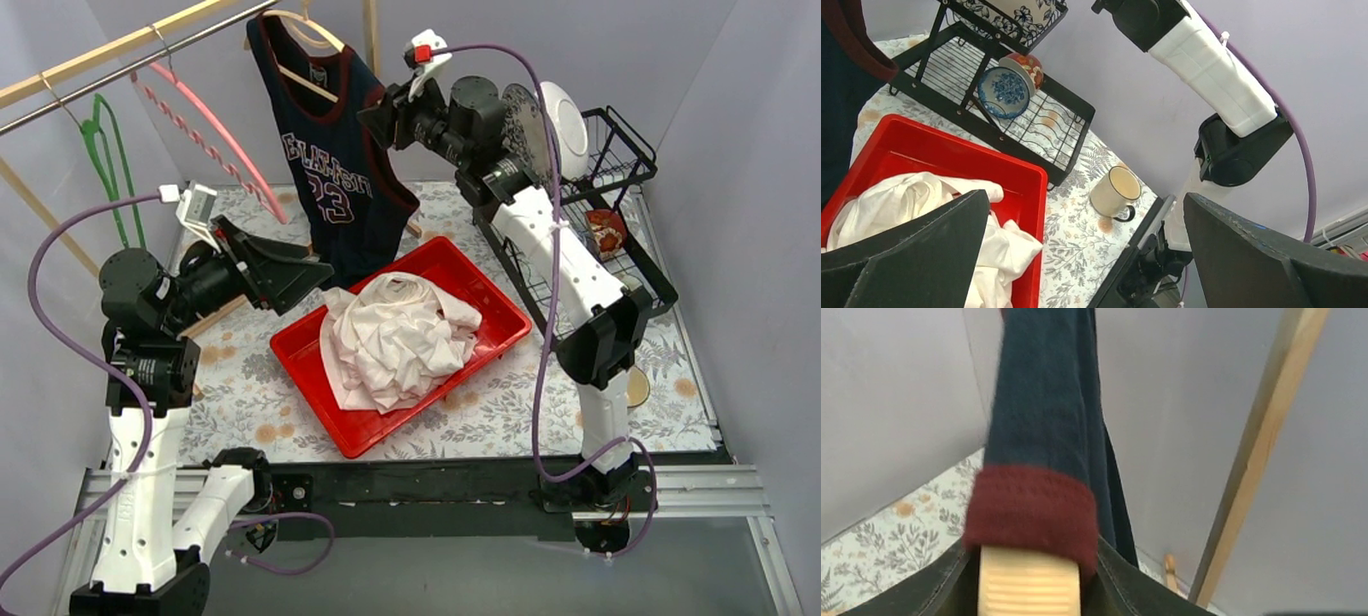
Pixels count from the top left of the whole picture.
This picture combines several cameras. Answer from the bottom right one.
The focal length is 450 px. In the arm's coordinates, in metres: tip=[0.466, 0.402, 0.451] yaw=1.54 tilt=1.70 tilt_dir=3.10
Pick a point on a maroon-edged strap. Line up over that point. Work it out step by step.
Maroon-edged strap: at (1040, 406)
Spot straight below the gripper: (1030, 537)
Gap right in the image ≈ 0.008 m
Gap up in the image ≈ -0.016 m (measured in the arm's xy plane; from this camera angle, the point appears above the landing spot)
Image right, in the arm's axes = (cos(yaw), sin(yaw)) = (cos(1.54), sin(1.54)) = (0.031, 1.000)
Image up, in the arm's axes = (-sin(yaw), cos(yaw)) = (-1.000, 0.031)
Move = gap right · image right + gap up · image up = 0.008 · (0.031, 1.000) + (-0.016) · (-1.000, 0.031) = (0.016, 0.008) m
Goal = tip + move = (0.466, 0.402) + (0.016, 0.008) = (0.482, 0.410) m
Length of the move = √(0.016² + 0.008²) = 0.018 m
Already lined up (within 0.02 m)? 0.018 < 0.02, so yes
